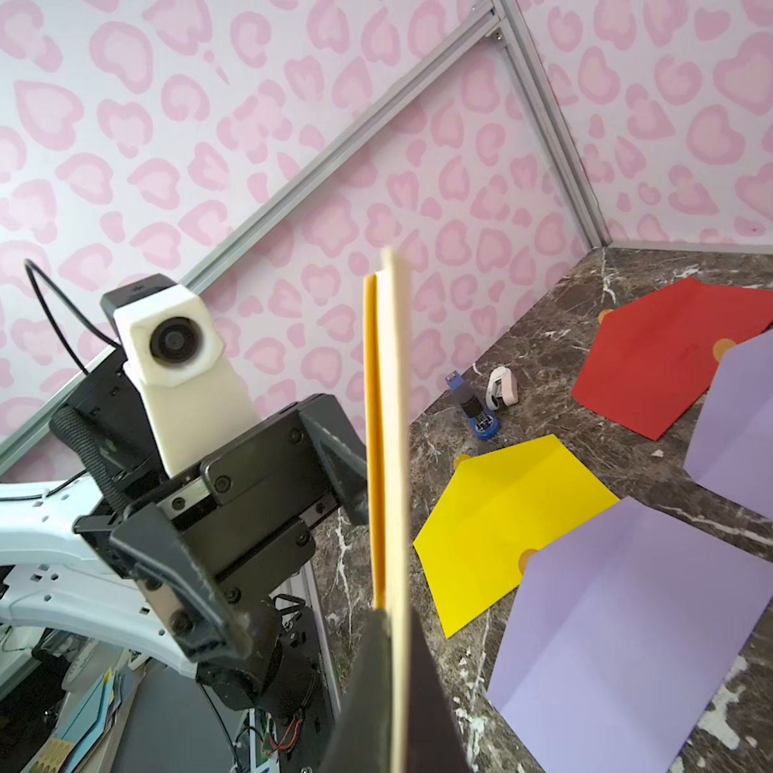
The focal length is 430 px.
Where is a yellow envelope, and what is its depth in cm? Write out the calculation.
Pixel: (525, 492)
Opposite edges: (426, 577), (572, 454)
Apparent span = √((572 − 426)² + (577 − 454)²) = 191 px
Real span ≈ 21.9 cm
Distance from the camera = focal length × real span / apparent span = 430 × 21.9 / 191 = 49.3 cm
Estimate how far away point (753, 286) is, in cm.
51.0
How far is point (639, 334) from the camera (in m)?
0.555
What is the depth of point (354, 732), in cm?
6.3
